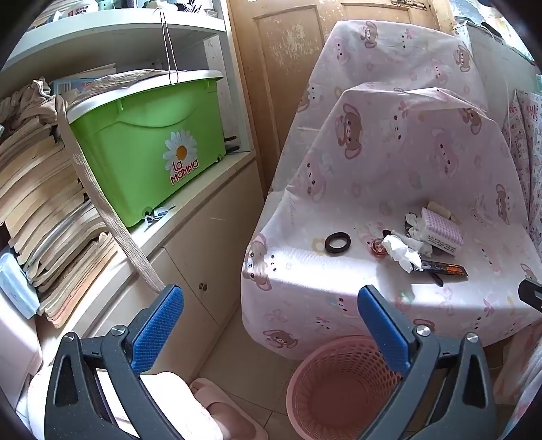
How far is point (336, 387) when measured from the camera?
0.411 metres

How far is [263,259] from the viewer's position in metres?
0.280

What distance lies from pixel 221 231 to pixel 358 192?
359 millimetres

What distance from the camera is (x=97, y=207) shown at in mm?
249

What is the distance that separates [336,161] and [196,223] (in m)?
0.324

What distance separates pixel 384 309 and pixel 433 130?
34.3cm

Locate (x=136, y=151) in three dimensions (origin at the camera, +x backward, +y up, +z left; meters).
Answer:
(-0.319, 0.142, 0.254)

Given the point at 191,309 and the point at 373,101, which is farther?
the point at 191,309

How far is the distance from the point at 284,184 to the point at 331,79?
281mm

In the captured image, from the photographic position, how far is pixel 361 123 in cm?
30.5

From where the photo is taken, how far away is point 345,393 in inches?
15.45

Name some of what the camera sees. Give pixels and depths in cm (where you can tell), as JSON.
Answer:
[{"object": "wooden door", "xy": [288, 68], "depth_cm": 57.4}, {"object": "pink mesh bin", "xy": [338, 389]}, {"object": "green storage box", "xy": [148, 142], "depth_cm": 33.9}, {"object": "pink checked tissue pack", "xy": [442, 228], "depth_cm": 21.1}, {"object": "black ring", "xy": [337, 242]}]

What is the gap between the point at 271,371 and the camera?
496 mm

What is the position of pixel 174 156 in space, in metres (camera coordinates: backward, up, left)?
(-0.417, 0.157, 0.214)

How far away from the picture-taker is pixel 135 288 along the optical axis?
12.16 inches

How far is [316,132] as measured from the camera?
0.388m

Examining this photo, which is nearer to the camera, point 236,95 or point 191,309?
point 191,309

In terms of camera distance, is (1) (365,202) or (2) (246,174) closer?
(1) (365,202)
